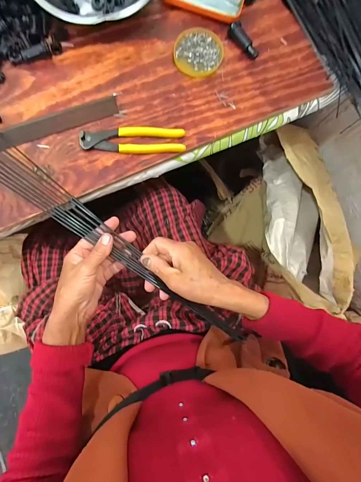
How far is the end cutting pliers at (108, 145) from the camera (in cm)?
42.9
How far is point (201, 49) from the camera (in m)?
0.45
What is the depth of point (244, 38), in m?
0.45
